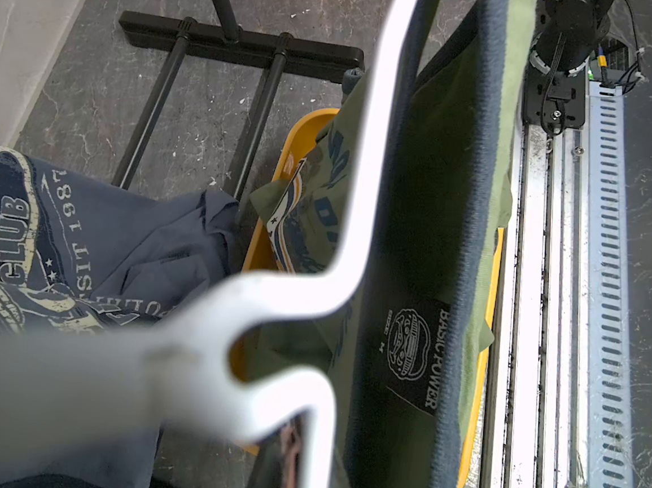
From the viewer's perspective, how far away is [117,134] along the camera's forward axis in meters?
0.53

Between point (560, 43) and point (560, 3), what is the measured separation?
0.05 meters

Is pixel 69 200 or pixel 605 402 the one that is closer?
pixel 69 200

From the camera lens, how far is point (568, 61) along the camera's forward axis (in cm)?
48.3

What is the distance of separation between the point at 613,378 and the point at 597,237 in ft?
0.47

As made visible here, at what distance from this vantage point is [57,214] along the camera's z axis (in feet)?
1.13

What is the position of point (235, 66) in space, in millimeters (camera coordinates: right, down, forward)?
(-139, -255, 547)

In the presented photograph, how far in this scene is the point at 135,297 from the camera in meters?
0.37

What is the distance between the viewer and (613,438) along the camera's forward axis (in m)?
0.42

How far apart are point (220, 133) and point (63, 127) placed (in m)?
0.25

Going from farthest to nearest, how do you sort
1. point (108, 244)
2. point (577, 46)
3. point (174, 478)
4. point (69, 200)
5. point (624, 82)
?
point (624, 82) → point (577, 46) → point (174, 478) → point (108, 244) → point (69, 200)

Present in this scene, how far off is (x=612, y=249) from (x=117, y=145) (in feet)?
2.14

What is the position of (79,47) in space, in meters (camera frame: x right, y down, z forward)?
(-0.408, -0.306, 0.574)

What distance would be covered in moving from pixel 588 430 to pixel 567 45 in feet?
1.32

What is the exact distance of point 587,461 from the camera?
1.365ft

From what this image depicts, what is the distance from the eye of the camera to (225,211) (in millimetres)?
455

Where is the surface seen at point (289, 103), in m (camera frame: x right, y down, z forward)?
(-0.054, -0.192, 0.529)

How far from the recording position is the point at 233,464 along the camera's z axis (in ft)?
1.40

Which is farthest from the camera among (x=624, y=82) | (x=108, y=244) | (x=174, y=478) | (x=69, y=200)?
(x=624, y=82)

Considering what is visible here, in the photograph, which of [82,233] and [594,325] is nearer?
[82,233]

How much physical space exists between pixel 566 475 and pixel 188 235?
455 mm

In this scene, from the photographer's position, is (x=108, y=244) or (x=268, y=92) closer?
(x=108, y=244)

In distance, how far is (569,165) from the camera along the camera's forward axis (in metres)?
0.49
